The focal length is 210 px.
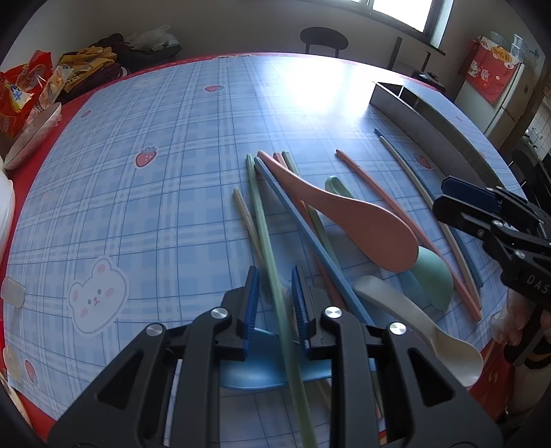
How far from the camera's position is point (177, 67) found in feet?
1.080

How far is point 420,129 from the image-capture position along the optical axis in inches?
8.59

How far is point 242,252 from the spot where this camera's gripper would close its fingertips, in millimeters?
28

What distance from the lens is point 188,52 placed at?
30.80 inches

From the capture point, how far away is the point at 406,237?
0.384ft

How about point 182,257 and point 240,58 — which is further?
point 240,58

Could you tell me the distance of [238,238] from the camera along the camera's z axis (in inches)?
5.67

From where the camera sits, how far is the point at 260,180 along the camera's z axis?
0.172 meters

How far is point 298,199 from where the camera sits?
15.5cm

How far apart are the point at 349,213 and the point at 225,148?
5.03 inches

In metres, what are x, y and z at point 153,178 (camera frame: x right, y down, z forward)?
(-0.111, -0.039, 0.166)

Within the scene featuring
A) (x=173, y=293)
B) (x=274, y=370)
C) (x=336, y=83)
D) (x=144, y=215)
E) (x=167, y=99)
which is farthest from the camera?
(x=336, y=83)

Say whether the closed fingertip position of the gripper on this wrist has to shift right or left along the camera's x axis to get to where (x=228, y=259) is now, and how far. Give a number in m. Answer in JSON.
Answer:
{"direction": "left", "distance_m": 0.031}

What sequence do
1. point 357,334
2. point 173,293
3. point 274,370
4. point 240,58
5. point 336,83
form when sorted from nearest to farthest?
point 357,334
point 274,370
point 173,293
point 336,83
point 240,58

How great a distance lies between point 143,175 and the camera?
0.549ft

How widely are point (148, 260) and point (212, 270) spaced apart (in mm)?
49

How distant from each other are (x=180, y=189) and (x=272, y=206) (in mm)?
77

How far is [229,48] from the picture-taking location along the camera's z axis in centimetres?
83.0

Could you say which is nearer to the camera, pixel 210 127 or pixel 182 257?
pixel 182 257

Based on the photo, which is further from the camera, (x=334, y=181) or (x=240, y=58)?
(x=240, y=58)

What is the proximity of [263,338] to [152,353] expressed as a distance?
62mm

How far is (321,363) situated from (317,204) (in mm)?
104

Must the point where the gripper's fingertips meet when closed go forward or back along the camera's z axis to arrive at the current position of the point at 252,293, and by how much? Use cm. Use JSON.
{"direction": "back", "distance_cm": 3.5}

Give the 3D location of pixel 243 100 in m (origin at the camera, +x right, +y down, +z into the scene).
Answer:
(-0.041, -0.157, 0.242)

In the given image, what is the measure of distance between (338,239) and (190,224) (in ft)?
0.355

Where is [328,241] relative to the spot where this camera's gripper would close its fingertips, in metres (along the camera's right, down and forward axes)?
(0.037, -0.021, 0.012)

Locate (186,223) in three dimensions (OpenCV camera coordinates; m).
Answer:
(-0.065, 0.002, 0.146)
